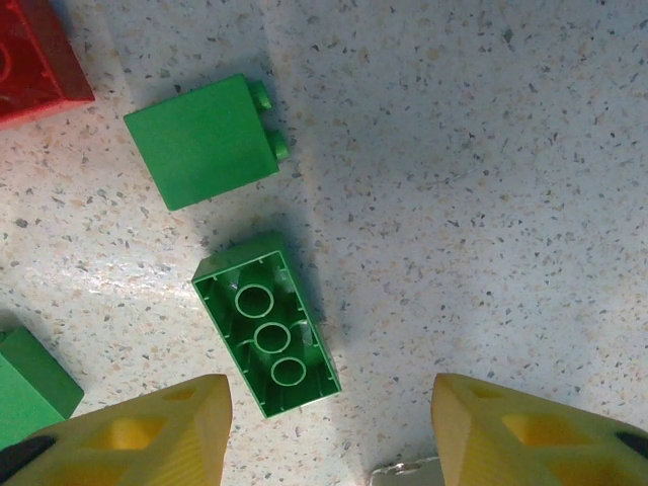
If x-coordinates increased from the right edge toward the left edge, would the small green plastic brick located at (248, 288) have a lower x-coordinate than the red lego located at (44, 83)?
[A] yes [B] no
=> A
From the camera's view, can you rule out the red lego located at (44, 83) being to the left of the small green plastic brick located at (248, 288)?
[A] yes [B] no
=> B
